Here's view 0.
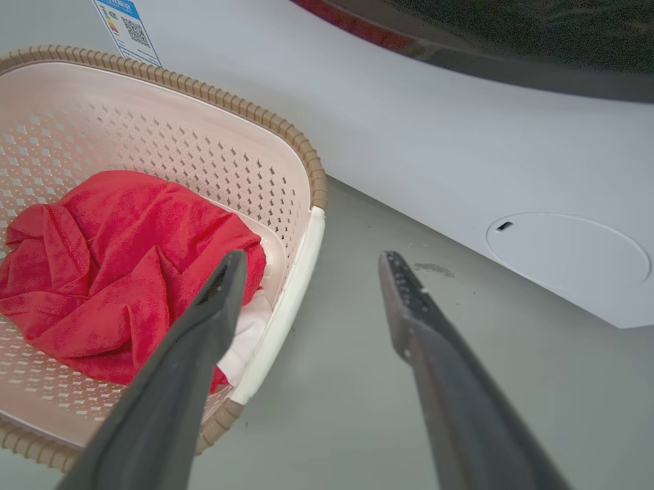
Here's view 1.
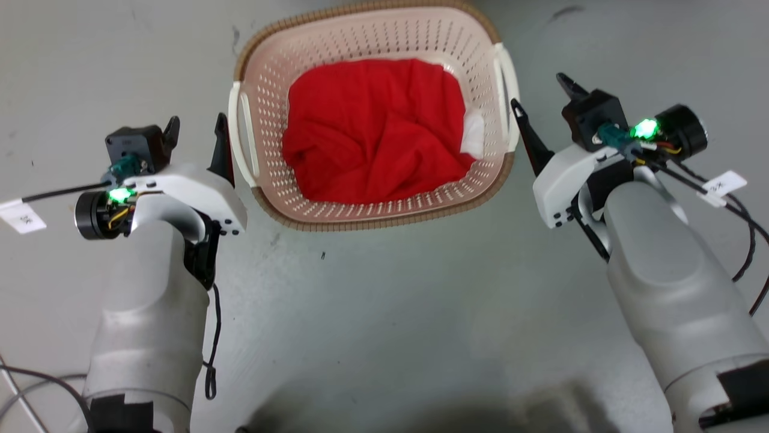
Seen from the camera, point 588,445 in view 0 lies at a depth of 36.4cm.
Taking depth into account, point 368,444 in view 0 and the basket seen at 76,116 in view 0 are 45.0cm apart.
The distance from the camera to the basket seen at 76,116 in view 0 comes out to 32.6cm.
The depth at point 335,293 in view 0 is 39.2cm.
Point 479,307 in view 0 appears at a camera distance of 40.8cm.
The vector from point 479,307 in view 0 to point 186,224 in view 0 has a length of 34.6cm.
